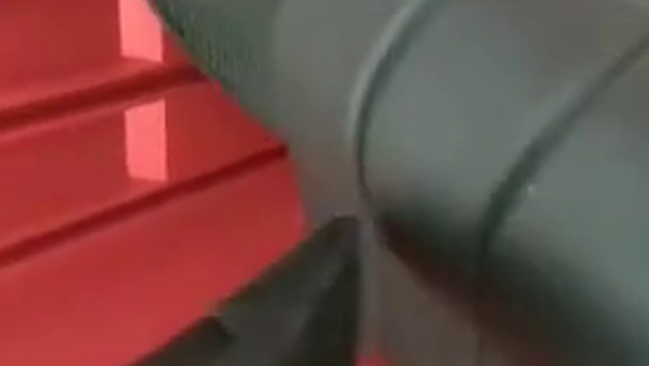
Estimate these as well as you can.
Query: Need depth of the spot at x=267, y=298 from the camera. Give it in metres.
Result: 0.081
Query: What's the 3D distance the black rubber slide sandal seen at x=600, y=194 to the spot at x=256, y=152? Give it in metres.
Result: 0.156
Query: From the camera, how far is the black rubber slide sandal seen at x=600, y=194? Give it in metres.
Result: 0.078
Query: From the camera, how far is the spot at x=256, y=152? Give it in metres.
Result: 0.227
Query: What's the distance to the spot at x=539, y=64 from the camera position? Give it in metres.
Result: 0.085
